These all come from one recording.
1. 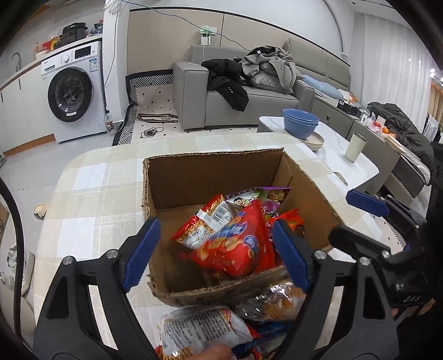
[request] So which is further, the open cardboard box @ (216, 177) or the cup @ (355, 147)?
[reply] the cup
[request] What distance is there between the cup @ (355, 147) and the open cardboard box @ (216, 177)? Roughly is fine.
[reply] 1.0 m
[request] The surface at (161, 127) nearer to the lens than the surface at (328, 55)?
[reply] yes
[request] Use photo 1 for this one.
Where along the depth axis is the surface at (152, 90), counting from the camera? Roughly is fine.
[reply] 2.2 m
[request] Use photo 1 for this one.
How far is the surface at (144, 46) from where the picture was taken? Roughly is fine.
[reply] 1.8 m
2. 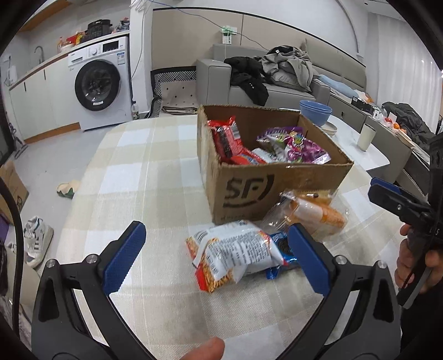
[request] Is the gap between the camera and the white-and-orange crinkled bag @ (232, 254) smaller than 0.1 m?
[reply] no
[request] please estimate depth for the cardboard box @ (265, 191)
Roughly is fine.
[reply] 0.2 m
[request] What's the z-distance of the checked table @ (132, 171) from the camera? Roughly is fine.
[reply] 0.4 m
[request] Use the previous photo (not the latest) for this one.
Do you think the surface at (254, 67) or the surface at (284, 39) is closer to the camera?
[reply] the surface at (254, 67)
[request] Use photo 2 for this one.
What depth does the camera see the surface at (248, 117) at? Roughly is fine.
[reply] 0.3 m
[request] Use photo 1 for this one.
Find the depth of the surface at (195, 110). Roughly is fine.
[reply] 1.4 m
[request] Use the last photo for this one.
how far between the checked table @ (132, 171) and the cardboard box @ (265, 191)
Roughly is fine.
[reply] 0.3 m
